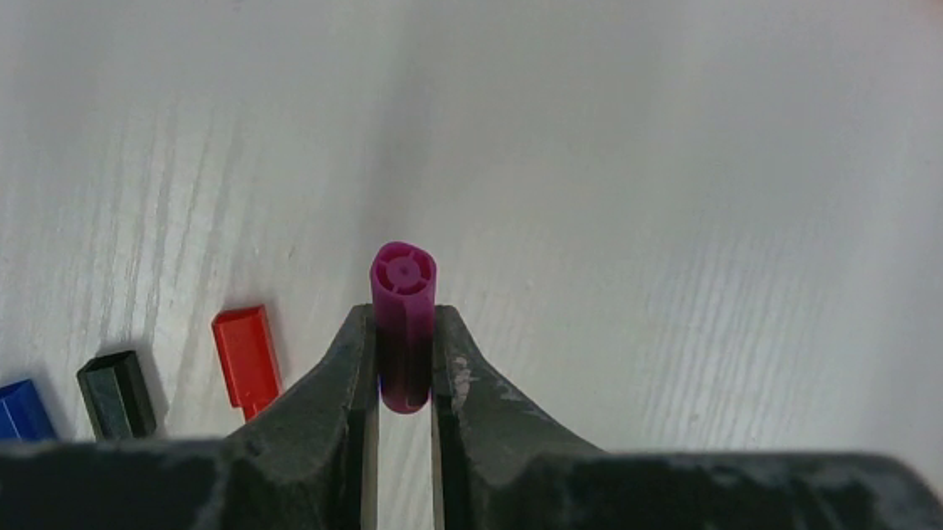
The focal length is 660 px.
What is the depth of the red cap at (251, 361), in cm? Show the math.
True span: about 1.4 cm
Edges: (222, 368), (276, 356)
Span in pixels = sqrt((276 - 222)^2 + (368 - 356)^2) = 55 px
Distance = focal length * true span / span in pixels = 660 * 1.4 / 55 = 16.8 cm
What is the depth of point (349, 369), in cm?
10.4
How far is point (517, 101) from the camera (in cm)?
17.7
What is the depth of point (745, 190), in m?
0.189
